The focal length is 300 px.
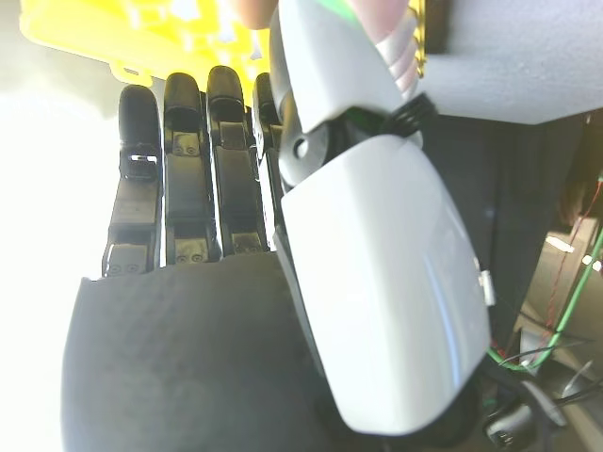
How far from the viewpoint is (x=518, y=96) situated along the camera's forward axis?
0.40m

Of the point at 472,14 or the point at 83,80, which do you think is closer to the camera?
the point at 472,14

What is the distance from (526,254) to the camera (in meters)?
0.84

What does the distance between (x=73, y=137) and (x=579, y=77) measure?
53.8cm

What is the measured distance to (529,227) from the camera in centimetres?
81.7

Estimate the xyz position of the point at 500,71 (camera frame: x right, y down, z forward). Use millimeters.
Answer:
(215, -179, 315)

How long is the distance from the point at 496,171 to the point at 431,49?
60.1cm

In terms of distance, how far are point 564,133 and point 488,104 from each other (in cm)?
48.4

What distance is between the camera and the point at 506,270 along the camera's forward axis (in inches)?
33.57

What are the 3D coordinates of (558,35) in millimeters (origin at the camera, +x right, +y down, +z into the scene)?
(198, -155, 220)

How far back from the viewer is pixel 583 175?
33.09 inches

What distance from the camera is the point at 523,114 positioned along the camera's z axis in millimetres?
506

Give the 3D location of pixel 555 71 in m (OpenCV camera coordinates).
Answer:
(0.256, -0.167, 0.291)

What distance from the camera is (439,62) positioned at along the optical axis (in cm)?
31.9

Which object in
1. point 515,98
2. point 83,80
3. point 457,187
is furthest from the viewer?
point 457,187

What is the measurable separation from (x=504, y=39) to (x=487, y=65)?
0.240 ft

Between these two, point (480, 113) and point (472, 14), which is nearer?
point (472, 14)

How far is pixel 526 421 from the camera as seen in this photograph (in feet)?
0.91

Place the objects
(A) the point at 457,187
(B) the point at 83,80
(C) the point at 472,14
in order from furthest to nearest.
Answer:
(A) the point at 457,187 → (B) the point at 83,80 → (C) the point at 472,14

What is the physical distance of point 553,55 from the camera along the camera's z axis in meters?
0.26

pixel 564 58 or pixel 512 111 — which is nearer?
pixel 564 58

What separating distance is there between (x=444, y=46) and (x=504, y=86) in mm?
150

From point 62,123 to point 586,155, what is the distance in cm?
117.9
